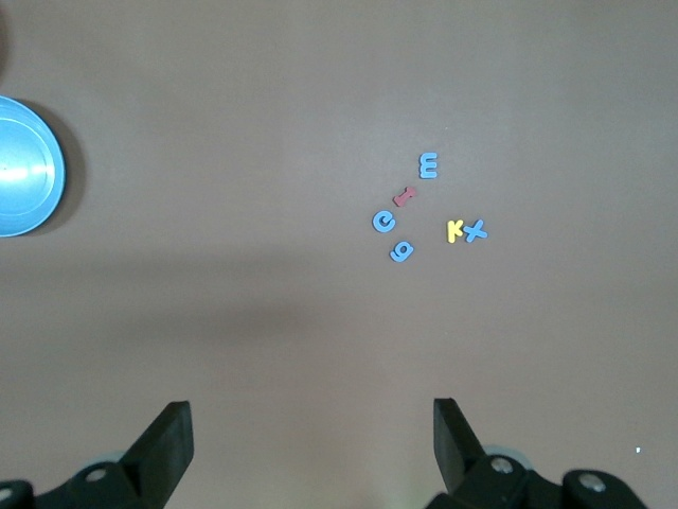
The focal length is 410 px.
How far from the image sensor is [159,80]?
581mm

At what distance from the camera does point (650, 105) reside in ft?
1.950

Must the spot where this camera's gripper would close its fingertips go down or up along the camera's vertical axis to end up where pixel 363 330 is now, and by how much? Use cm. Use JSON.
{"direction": "down", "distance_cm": 5.6}

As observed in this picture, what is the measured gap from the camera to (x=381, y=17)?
1.878 feet

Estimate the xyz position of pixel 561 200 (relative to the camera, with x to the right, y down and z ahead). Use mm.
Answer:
(334, -83, 616)

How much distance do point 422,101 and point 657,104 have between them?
1.133 ft

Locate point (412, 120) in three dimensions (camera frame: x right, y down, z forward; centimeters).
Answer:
(10.4, -19.8, 59.5)

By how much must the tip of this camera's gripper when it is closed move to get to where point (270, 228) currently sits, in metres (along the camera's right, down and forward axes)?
(-0.095, -0.101, 0.452)

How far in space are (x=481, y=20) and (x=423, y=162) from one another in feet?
0.696

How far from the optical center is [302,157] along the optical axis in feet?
1.972

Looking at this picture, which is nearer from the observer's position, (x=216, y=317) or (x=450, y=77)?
(x=450, y=77)

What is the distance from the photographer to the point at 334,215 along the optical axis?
0.615 meters

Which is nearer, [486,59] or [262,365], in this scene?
[486,59]

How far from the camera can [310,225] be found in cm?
61.7

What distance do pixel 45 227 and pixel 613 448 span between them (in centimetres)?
97.5

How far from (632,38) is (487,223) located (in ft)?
1.072

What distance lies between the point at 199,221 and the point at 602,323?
2.125 feet

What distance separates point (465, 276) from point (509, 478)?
0.555 metres

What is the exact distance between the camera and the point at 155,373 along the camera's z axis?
25.58 inches

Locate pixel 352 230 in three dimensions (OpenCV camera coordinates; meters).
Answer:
(0.017, -0.038, 0.619)

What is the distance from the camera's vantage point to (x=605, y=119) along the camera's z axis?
0.597m

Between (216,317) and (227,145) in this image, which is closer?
(227,145)

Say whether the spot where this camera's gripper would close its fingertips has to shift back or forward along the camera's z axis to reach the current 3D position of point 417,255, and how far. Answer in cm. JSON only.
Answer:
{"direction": "forward", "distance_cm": 46.2}

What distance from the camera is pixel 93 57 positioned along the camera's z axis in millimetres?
575

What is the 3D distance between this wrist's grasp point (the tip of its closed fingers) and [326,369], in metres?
0.503
